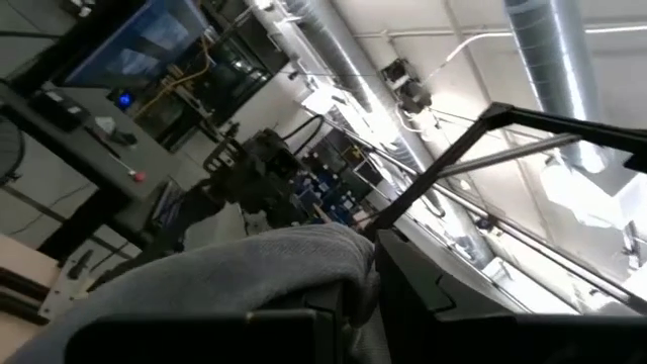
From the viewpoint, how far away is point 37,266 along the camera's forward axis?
27.48 inches

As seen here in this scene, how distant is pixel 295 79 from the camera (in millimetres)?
5536

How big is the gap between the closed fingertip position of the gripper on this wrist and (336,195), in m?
5.66

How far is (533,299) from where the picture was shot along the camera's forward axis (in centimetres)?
496.1

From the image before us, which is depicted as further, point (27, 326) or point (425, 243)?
point (425, 243)

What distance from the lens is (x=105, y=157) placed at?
1.00 m

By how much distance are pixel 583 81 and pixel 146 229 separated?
2.32 metres

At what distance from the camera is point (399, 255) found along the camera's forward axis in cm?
8.5

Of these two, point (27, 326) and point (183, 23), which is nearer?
point (27, 326)

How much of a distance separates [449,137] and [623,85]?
2352mm

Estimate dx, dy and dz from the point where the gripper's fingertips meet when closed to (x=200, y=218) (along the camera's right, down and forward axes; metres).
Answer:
(-0.311, 0.062, 0.675)

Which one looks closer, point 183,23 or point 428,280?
point 428,280

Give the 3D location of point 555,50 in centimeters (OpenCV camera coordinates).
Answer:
(123.0, -72.5, 173.4)

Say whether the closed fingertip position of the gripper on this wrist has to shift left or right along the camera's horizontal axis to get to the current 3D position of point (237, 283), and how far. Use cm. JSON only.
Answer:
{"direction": "left", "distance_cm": 2.9}

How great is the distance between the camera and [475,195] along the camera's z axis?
4.69 metres

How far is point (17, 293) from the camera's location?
0.61 m

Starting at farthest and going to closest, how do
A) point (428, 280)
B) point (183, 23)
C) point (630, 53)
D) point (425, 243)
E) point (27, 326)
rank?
point (425, 243) → point (630, 53) → point (183, 23) → point (27, 326) → point (428, 280)

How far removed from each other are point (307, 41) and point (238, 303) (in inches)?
206.69

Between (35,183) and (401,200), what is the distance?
247.4 centimetres

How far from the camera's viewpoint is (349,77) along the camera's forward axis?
4.90 m

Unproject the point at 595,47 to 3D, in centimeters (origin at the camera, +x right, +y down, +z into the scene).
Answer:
(168.0, -86.1, 201.4)

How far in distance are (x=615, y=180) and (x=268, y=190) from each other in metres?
2.76

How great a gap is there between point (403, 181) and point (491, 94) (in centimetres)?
244.4

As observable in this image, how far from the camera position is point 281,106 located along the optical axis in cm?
562.3

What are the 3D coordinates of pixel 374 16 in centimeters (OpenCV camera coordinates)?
(57.8, -200.9, 387.7)

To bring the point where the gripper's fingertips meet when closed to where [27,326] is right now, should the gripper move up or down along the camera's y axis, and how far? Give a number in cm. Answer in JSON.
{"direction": "down", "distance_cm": 24.0}

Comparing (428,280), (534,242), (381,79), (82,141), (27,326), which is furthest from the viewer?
(381,79)
